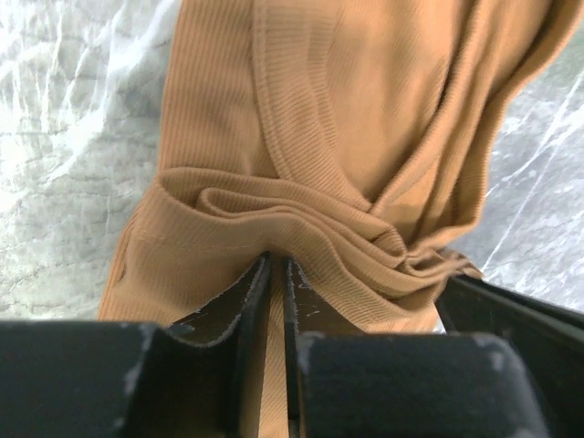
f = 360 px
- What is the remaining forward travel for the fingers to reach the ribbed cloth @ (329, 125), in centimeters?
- About 4.0cm.
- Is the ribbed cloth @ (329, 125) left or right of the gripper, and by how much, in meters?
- Right: 0.021m.
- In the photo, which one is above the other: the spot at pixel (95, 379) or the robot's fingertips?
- The robot's fingertips.
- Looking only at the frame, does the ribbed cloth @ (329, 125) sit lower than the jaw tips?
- No.
